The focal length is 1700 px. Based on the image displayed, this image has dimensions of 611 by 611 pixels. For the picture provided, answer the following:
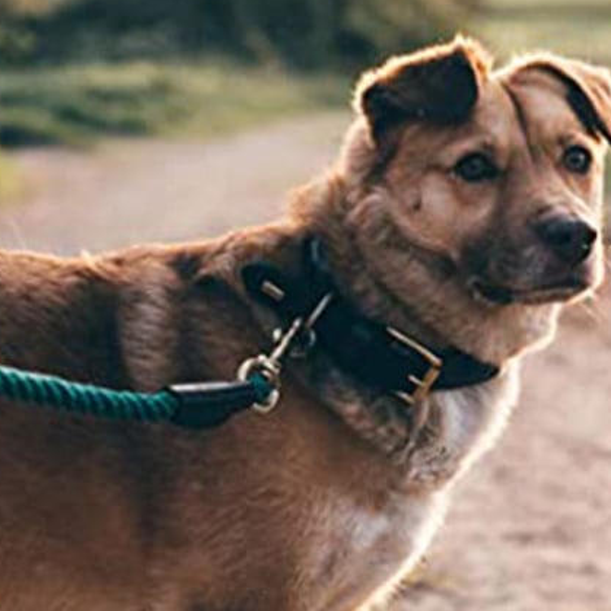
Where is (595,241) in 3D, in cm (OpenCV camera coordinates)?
(70, -16, 413)

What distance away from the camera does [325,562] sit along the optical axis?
386cm

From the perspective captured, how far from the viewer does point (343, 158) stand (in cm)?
437

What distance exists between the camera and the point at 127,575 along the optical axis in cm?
391

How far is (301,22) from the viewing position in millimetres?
47546

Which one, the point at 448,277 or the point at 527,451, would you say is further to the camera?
the point at 527,451

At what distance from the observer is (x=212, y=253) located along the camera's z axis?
4.18m

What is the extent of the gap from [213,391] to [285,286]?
451mm

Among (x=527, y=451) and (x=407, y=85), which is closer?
(x=407, y=85)

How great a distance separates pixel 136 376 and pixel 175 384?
0.30 ft

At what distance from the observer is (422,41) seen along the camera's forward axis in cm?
5025

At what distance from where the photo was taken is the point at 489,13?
55.3 meters

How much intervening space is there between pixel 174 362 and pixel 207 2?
44817 mm

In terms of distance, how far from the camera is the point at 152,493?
386 cm

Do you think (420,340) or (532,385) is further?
(532,385)

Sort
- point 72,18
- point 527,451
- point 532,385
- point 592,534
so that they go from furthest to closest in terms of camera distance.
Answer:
point 72,18
point 532,385
point 527,451
point 592,534

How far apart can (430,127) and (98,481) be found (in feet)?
4.01

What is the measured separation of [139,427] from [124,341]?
21 centimetres

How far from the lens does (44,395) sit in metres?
3.43

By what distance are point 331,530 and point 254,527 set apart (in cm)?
18

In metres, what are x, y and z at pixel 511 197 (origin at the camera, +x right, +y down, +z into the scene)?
(0.51, -0.27, 4.22)

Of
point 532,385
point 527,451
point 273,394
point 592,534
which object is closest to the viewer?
point 273,394

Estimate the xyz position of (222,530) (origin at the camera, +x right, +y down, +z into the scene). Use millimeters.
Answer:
(-187, 506, 3832)
